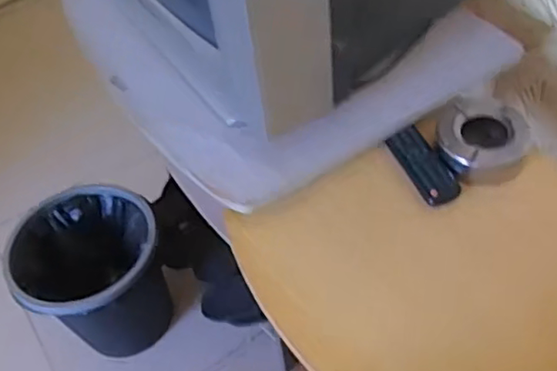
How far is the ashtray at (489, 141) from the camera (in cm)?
73.6
